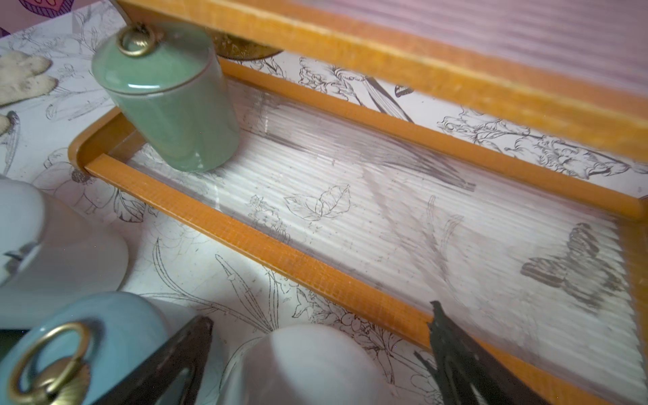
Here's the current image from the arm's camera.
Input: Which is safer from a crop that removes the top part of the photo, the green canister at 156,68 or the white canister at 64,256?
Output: The white canister.
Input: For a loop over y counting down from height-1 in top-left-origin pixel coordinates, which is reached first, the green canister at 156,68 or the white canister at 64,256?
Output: The white canister.
